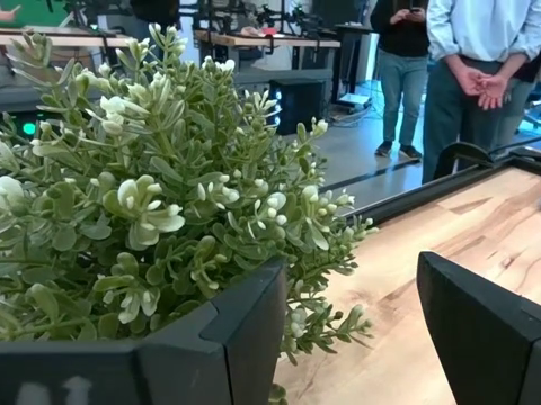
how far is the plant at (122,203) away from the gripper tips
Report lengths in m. 0.064 meters
